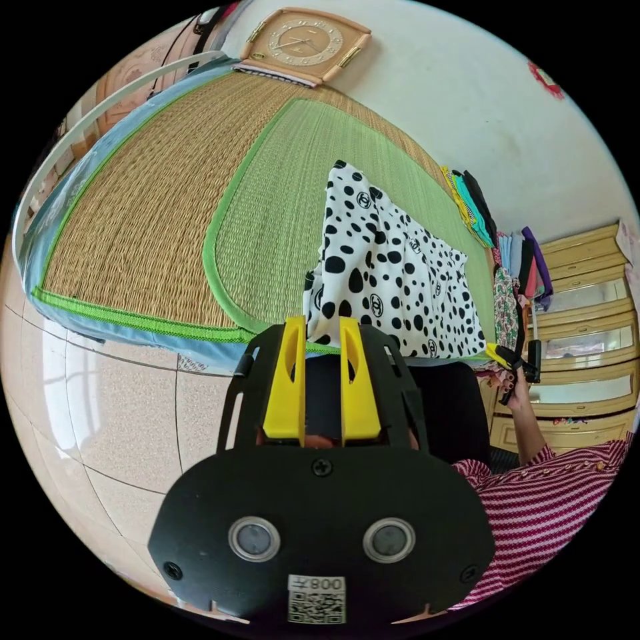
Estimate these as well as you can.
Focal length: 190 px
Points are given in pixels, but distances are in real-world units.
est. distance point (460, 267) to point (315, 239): 60.6 cm
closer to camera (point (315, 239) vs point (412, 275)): Point (315, 239)
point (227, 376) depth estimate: 79.7 cm
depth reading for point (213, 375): 76.1 cm
